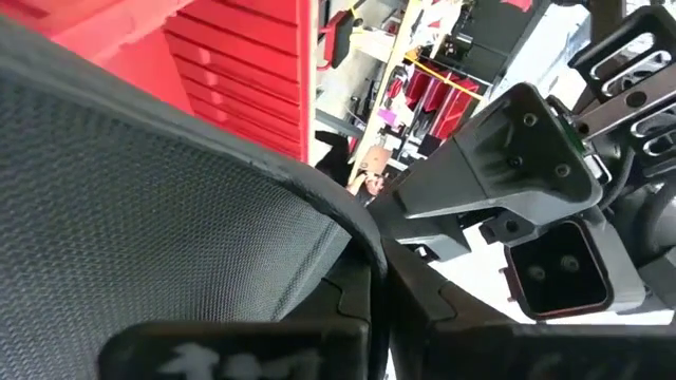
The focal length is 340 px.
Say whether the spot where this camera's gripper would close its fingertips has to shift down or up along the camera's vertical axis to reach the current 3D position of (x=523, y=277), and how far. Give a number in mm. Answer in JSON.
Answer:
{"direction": "down", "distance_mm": 29}

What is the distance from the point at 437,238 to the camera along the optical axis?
0.564 feet

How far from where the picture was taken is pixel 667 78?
4.97 inches

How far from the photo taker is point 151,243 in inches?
3.44

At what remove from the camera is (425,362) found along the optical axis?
60mm

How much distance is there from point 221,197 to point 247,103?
38.1 cm

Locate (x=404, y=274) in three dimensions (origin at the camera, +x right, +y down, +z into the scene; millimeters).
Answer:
(14, 19, 76)

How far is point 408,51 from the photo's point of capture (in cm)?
223.0

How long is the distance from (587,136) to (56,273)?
0.185m

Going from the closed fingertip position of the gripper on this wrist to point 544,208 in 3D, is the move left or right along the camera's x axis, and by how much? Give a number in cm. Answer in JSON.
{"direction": "right", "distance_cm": 7.7}

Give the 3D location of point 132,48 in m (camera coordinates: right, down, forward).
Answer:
(-0.236, -0.164, 0.383)

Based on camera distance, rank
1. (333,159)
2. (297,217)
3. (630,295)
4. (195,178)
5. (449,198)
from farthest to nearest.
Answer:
(333,159) > (630,295) > (449,198) > (297,217) > (195,178)

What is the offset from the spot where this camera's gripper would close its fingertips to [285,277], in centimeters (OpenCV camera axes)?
(-3.0, 1.2, 1.3)

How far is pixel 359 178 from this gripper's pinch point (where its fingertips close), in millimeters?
2930

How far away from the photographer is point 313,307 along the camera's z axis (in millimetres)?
61

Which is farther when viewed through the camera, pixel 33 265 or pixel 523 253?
pixel 523 253

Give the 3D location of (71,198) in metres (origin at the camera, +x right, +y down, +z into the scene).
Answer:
(-0.058, 0.001, 0.072)

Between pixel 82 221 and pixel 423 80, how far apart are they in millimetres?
4282

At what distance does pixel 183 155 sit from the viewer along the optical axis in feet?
0.258

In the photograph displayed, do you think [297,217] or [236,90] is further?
[236,90]

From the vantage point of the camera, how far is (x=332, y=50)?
77.16 inches

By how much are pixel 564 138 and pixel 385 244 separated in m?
0.094

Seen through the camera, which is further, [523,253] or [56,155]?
[523,253]

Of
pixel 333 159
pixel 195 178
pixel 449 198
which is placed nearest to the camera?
pixel 195 178

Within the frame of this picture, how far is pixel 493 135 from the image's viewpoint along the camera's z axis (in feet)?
0.458

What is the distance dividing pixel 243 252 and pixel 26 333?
0.173 ft
